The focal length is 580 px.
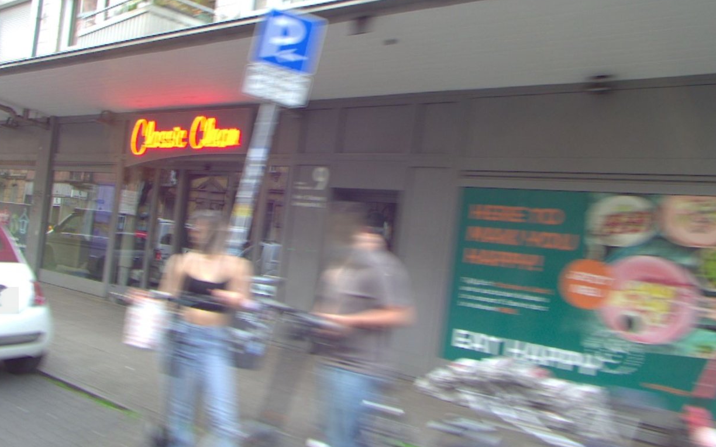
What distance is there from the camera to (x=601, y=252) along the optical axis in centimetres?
598

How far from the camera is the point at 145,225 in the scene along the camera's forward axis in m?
10.6

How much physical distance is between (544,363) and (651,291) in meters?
1.23

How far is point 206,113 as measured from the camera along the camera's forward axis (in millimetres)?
9192

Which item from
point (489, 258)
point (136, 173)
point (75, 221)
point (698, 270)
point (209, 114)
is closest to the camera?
point (698, 270)

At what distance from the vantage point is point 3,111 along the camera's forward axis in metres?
11.2

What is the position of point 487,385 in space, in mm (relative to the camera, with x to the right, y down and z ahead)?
(1317, 1588, 5878)

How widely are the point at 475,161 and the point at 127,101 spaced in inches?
243

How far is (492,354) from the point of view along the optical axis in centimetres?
638

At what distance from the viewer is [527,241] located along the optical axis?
6.38 m

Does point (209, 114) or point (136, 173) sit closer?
point (209, 114)

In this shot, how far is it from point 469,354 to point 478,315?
0.45 m

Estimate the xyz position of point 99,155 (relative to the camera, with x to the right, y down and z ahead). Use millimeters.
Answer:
(-4964, -1248, 10888)

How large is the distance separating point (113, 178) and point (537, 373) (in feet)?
34.3

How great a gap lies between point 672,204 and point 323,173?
4.14 meters

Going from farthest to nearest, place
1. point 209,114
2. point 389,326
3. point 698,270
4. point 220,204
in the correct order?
point 220,204, point 209,114, point 698,270, point 389,326

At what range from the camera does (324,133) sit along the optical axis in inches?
317

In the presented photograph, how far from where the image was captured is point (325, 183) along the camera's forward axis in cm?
792

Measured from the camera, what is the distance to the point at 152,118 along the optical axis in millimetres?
9947

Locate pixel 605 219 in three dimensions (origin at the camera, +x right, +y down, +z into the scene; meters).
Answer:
(2.48, -0.03, 5.98)

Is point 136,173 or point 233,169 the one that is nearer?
point 233,169

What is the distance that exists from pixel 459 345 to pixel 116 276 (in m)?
6.95

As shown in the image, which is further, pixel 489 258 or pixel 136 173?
pixel 136 173
